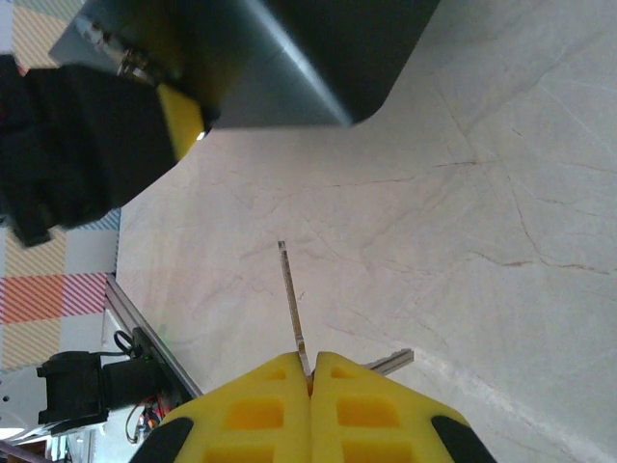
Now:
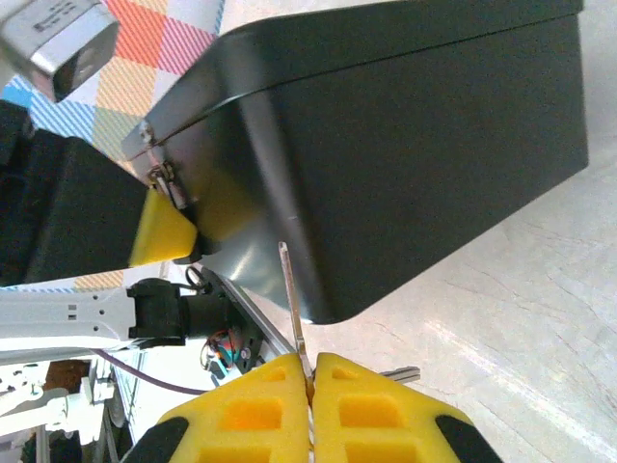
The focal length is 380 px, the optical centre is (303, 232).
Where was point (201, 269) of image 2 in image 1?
[129, 333]
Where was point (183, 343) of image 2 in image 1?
[105, 419]
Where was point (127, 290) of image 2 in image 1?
[38, 370]
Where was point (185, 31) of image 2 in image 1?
hidden
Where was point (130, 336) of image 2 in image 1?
[40, 421]
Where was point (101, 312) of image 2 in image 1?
[5, 398]
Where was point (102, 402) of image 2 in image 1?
out of view
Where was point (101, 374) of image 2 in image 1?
[57, 456]
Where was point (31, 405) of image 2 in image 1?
out of view
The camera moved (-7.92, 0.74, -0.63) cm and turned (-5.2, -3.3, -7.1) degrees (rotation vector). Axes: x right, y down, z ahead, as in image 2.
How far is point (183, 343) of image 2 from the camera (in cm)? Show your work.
In image 1: (105, 419)
Lens distortion: small
Without the rotation = (105, 419) rotated by (5.2, 3.3, 7.1) degrees = (120, 351)
Disparity in x = 120 - 183 = -63 px
Pixels from centre = 120 - 303 = -183 px
Depth = (focal length * move right - pixels from centre * move ahead) / disparity = (380 * (-7.92) - (-183) * (-0.63)) / (-63) = (-3009.6 - 115.29) / (-63) = -3124.89 / (-63) = 49.6 cm
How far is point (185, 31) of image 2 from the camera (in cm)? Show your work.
In image 1: hidden, so can't triangulate
Depth by eye ≈ 66.7 cm
